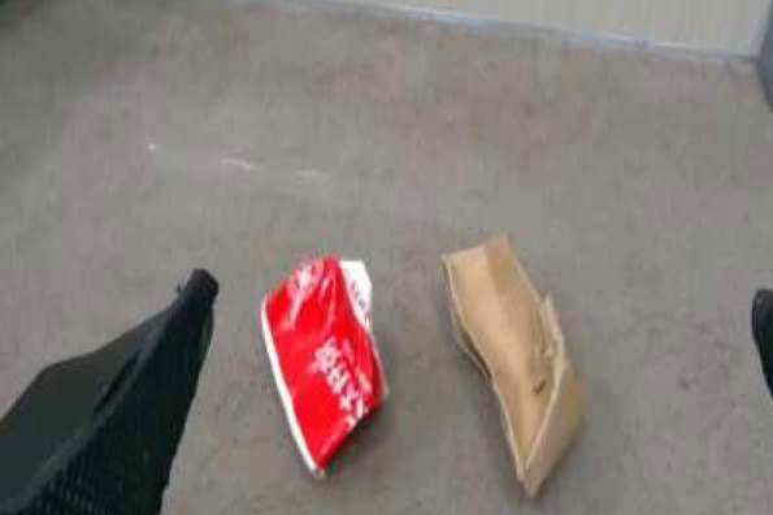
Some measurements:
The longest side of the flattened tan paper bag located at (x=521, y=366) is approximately 19cm.
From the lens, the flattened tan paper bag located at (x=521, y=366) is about 52cm away.
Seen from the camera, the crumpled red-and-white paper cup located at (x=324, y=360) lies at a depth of 51cm.
